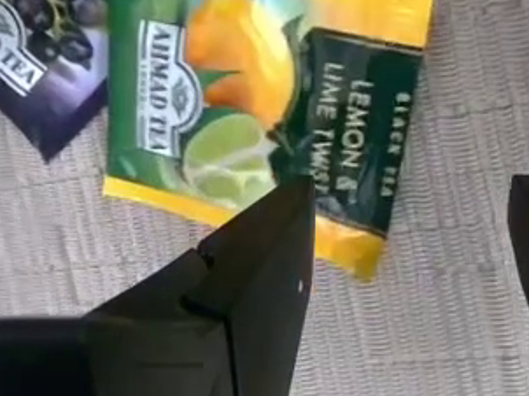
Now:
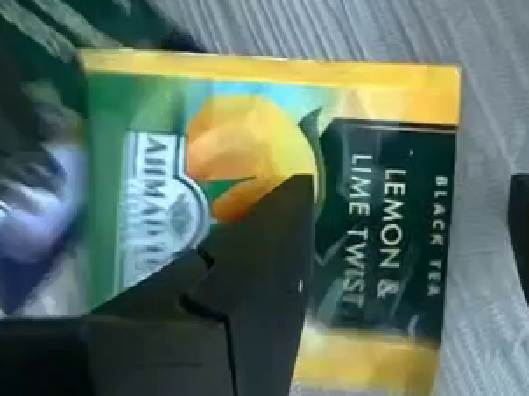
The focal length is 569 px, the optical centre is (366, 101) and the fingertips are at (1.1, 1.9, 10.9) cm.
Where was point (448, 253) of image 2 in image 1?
[402, 162]
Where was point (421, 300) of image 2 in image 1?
[375, 198]
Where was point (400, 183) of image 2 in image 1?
[365, 94]
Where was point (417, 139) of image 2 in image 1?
[384, 56]
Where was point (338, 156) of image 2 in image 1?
[313, 62]
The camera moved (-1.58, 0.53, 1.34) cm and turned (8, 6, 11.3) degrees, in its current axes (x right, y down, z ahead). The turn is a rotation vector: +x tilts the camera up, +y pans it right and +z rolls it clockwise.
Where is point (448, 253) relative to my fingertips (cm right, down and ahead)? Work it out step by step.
In image 1: (402, 162)
Lens distortion: small
With the camera's turn undone = (402, 162) rotated by (-8, -6, -11.3) degrees = (362, 241)
Disparity in x = 362 - 448 = -86 px
Pixels from centre = 362 - 366 = -4 px
Depth = (focal length * move right - pixels from centre * move ahead) / disparity = (569 * (-1.58) - (-4) * 1.34) / (-86) = (-899.02 - (-5.36)) / (-86) = -893.66 / (-86) = 10.4 cm
Right of the camera = (x - centre x) * depth / focal length = (448 - 366) * 10.4 / 569 = 1.5 cm
Down from the camera = (y - centre y) * depth / focal length = (253 - 101) * 10.4 / 569 = 2.8 cm
Offset = (right, down, depth) - fingertips = (1.5, 2.8, 10.4) - (1.1, 1.9, 10.9) = (0.4, 0.9, -0.5) cm
If I closed now, would that point be between the fingertips? yes
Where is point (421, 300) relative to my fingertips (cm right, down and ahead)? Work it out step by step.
In image 1: (375, 198)
Lens distortion: small
With the camera's turn undone = (375, 198) rotated by (-8, -6, -11.3) degrees = (342, 284)
Disparity in x = 342 - 421 = -79 px
Pixels from centre = 342 - 366 = -24 px
Depth = (focal length * move right - pixels from centre * move ahead) / disparity = (569 * (-1.58) - (-24) * 1.34) / (-79) = (-899.02 - (-32.16)) / (-79) = -866.86 / (-79) = 11.0 cm
Right of the camera = (x - centre x) * depth / focal length = (421 - 366) * 11.0 / 569 = 1.1 cm
Down from the camera = (y - centre y) * depth / focal length = (300 - 101) * 11.0 / 569 = 3.8 cm
Offset = (right, down, depth) - fingertips = (1.1, 3.8, 11.0) - (1.1, 1.9, 10.9) = (0.0, 1.9, 0.1) cm
If I closed now, would that point be between the fingertips? no
